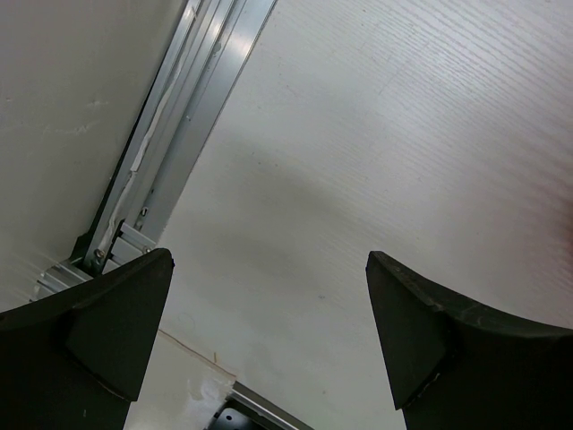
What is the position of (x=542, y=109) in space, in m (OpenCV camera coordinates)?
(0.183, -0.076, 0.242)

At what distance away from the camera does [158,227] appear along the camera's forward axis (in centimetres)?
34.4

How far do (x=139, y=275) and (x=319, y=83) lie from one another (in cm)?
20.7

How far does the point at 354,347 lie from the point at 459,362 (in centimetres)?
26.9

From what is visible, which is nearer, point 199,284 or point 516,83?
point 516,83

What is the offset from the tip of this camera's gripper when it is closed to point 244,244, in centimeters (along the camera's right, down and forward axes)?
(-2.6, 0.6, 16.8)

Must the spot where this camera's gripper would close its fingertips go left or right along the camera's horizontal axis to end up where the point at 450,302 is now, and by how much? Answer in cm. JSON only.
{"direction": "right", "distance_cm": 4.9}

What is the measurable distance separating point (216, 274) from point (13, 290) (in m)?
0.20

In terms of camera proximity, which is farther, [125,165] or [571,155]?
[125,165]

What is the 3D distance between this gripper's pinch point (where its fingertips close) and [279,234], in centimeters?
15.8

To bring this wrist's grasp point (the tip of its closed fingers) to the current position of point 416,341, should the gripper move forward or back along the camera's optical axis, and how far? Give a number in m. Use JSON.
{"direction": "back", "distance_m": 0.054}

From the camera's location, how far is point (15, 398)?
0.218 ft

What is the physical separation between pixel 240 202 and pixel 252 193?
13 mm

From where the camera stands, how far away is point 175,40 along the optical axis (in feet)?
1.04

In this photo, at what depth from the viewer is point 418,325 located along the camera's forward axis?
93 mm

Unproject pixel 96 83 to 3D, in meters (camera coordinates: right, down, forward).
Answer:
(-0.142, -0.104, 0.270)

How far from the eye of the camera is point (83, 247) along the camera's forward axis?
0.40 metres

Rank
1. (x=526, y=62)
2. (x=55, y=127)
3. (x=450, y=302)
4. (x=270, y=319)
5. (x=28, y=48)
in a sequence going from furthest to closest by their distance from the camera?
(x=270, y=319), (x=55, y=127), (x=526, y=62), (x=28, y=48), (x=450, y=302)

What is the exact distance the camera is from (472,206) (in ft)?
0.88

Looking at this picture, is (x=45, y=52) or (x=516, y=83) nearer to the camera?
(x=45, y=52)

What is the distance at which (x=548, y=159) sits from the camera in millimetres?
250

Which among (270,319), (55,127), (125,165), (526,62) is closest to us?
(526,62)

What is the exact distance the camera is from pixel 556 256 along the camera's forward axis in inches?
10.51

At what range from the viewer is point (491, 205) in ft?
0.87

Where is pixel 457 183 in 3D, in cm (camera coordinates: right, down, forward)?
(13.6, -2.7, 26.6)

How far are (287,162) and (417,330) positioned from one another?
21.1 centimetres

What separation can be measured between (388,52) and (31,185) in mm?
288
